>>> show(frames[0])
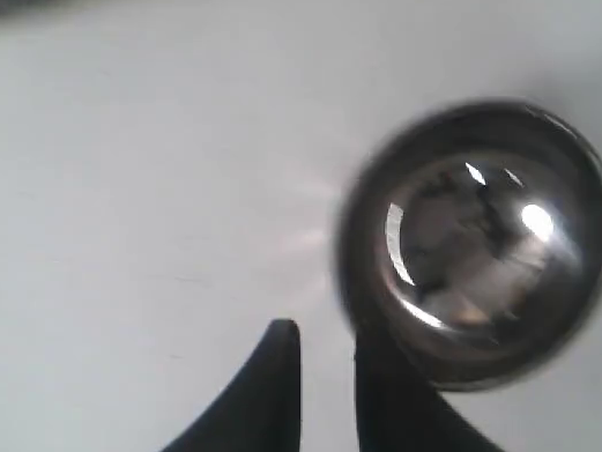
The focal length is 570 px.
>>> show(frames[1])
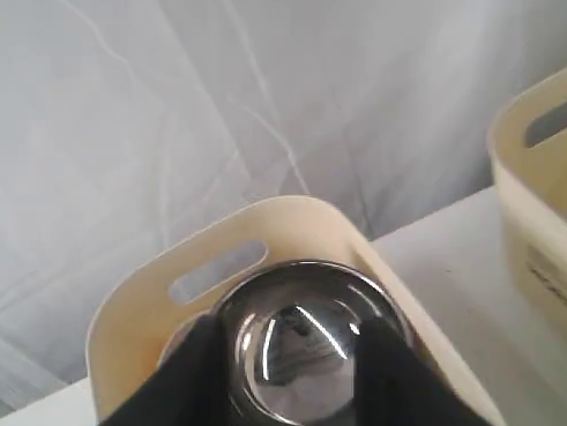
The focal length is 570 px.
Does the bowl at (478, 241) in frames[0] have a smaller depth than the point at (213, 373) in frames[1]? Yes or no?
no

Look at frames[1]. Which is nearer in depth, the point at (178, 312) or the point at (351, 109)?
the point at (178, 312)

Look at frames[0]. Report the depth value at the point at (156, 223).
roughly 27.1 cm

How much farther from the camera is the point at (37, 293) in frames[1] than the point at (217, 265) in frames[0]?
25.9 cm

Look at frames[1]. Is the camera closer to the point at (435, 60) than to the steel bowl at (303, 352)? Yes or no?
no

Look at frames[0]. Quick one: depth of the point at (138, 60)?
roughly 27.0 cm

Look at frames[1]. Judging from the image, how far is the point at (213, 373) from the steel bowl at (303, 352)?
roughly 27.1 cm

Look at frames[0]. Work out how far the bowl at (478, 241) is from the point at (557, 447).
roughly 13.0 cm

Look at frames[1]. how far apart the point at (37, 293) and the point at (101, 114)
roughly 19.9 cm

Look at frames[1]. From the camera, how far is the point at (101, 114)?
roughly 44.0 cm

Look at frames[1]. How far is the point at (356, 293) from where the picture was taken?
roughly 36.4 cm

